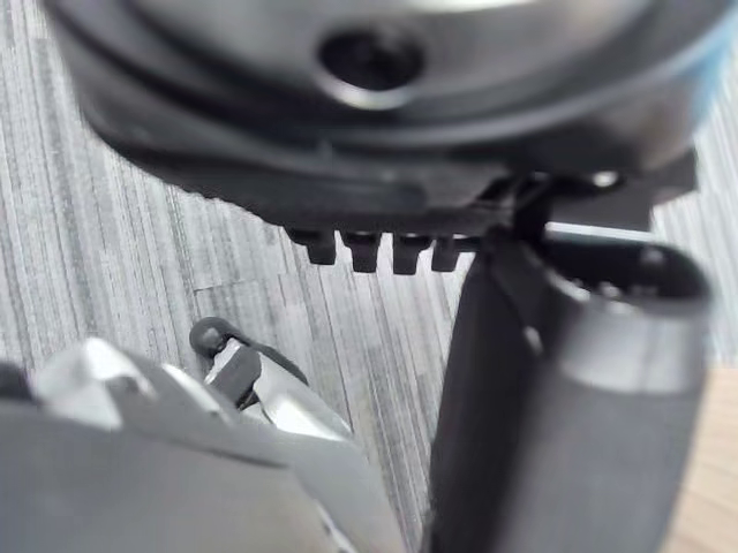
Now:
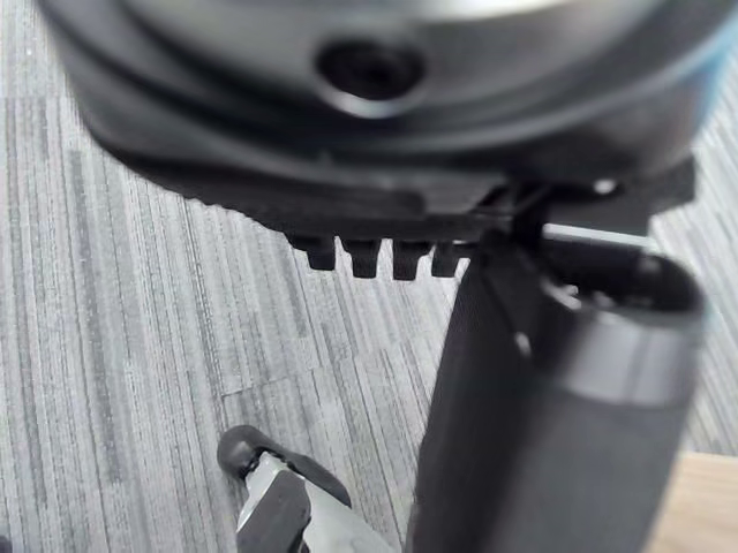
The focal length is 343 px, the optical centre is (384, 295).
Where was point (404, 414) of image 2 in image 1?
[362, 320]
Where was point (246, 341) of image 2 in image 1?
[216, 244]
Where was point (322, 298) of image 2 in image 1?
hidden
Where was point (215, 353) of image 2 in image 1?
[186, 251]
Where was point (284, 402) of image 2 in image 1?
[252, 301]
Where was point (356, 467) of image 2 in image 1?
[316, 360]
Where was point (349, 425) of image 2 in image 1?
[312, 325]
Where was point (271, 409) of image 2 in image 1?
[240, 306]
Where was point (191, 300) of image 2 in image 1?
[163, 200]
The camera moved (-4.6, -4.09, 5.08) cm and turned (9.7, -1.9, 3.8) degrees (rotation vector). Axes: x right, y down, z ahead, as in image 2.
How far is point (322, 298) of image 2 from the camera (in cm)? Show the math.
In image 1: hidden, so can't triangulate
Depth ~ 56.6 cm
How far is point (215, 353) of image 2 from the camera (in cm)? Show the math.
In image 1: (186, 251)
Lens distortion: small
With the camera's turn undone = (186, 251) rotated by (-9.7, 1.9, -3.8) degrees = (201, 322)
Parallax in y = 322 - 353 = -31 px
Pixels from centre = 322 - 295 = 27 px
Depth = (focal length * move down - pixels from centre * move ahead) / parallax = (343 * (-4.09) - 27 * 5.08) / (-31) = (-1402.87 - 137.16) / (-31) = -1540.03 / (-31) = 49.7 cm
